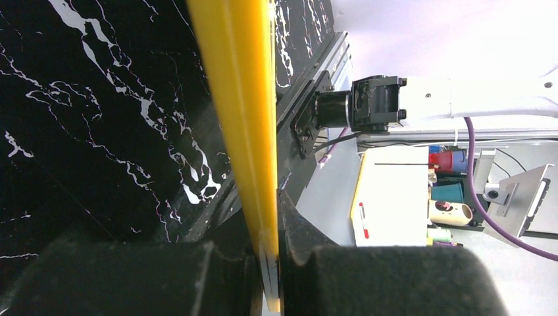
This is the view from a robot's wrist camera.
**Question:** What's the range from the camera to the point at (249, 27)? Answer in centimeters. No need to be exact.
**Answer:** 4 centimetres

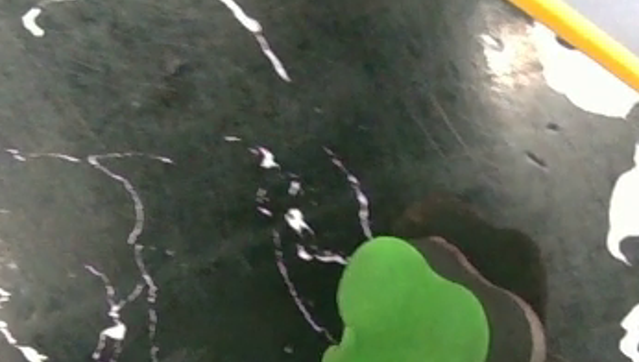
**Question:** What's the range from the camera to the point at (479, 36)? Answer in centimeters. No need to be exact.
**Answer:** 15 centimetres

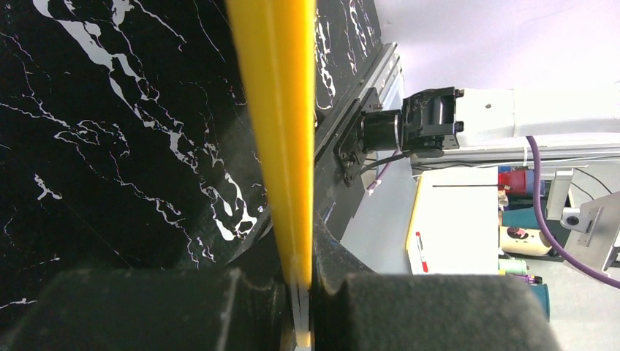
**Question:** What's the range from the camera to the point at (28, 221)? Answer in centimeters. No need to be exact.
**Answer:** 15 centimetres

